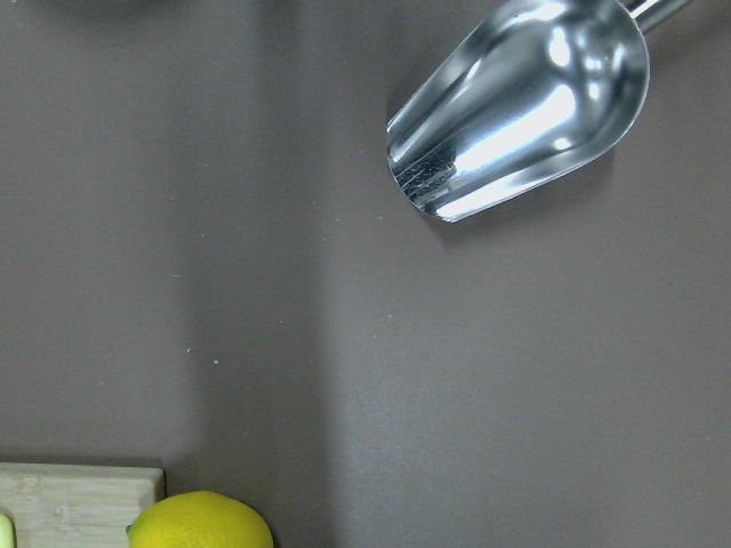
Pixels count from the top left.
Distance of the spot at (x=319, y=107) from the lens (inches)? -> Close to 13.1 inches.
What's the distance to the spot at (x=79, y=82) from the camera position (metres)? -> It's 0.337 metres away.
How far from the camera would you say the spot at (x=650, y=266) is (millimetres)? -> The spot at (x=650, y=266) sits about 333 millimetres away.
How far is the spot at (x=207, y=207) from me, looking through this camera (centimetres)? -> Estimated at 34.1 centimetres.
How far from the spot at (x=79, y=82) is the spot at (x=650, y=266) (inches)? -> That's roughly 15.0 inches.
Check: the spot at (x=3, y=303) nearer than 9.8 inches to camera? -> No
